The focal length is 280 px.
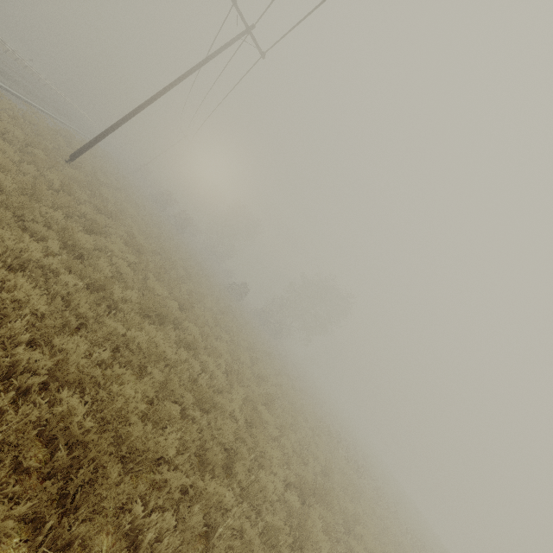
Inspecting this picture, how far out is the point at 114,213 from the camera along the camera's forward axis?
525 inches

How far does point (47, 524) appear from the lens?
2664 millimetres

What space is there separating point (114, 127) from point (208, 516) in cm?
1637

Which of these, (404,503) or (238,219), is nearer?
(404,503)

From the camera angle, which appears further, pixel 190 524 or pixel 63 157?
pixel 63 157

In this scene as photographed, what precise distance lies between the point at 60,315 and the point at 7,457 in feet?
8.89

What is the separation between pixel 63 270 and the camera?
236 inches

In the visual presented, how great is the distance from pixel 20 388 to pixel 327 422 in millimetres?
24733

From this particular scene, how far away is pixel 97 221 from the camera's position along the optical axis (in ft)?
33.4

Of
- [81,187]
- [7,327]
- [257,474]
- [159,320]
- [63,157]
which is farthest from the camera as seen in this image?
[63,157]

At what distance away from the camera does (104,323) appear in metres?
6.16

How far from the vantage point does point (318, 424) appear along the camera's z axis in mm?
18500

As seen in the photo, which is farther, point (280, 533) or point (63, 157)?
point (63, 157)

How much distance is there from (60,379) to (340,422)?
1360 inches

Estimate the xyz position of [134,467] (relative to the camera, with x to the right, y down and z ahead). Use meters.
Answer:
(-2.06, 2.78, 4.01)

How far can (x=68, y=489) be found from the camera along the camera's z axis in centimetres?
295

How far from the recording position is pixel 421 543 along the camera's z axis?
17109 mm

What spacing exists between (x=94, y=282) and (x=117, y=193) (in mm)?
15675

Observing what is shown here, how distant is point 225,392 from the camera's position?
9.23m

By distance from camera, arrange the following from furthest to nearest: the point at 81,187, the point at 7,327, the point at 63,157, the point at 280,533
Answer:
the point at 63,157 → the point at 81,187 → the point at 280,533 → the point at 7,327
